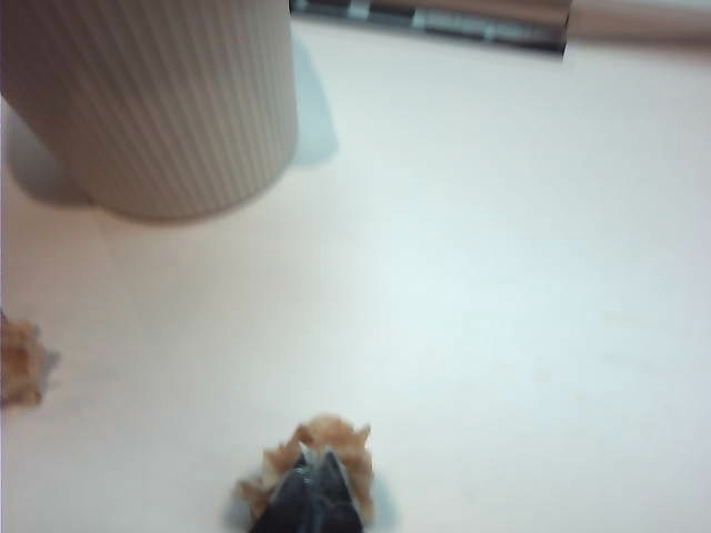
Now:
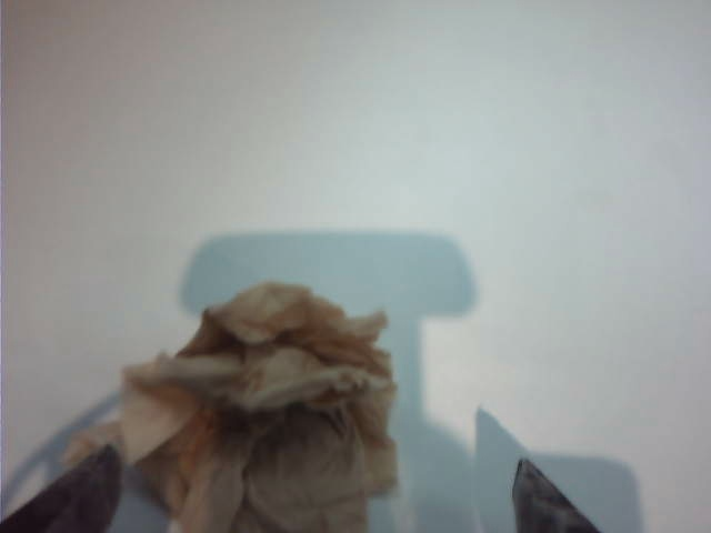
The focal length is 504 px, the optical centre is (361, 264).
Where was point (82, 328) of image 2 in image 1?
[215, 453]
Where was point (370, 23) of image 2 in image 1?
[360, 306]
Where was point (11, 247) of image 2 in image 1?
[179, 411]
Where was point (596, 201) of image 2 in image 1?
[466, 392]
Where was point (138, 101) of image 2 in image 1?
[248, 340]
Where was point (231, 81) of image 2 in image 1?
[294, 331]
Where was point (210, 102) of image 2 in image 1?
[284, 341]
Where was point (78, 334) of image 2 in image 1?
[212, 457]
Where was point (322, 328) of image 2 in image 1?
[342, 440]
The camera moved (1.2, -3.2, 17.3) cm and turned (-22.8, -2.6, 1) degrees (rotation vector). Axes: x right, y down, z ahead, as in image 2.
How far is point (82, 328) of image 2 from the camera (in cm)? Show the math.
Match in image 1: (215, 453)
Lens distortion: small
Corrected for the turn = (215, 453) rotated by (22.8, 2.6, -1) degrees = (249, 245)
Shift in x = 249 - 82 = 167 px
Pixels from centre = 249 - 361 = -112 px
Depth = (focal length * move right - pixels from centre * move ahead) / shift = (504 * 1.2 - (-112) * 17.3) / 167 = (604.8 - (-1937.6)) / 167 = 2542.4 / 167 = 15.2 cm
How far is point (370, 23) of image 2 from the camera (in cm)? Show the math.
Match in image 1: (360, 306)
Lens distortion: small
Corrected for the turn = (360, 306) rotated by (22.8, 2.6, -1) degrees = (383, 100)
Shift in y = 100 - 23 = 77 px
Pixels from centre = 100 - 264 = -164 px
Depth = (focal length * move down - pixels from centre * move ahead) / shift = (504 * (-3.2) - (-164) * 17.3) / 77 = (-1612.8 - (-2837.2)) / 77 = 1224.4 / 77 = 15.9 cm
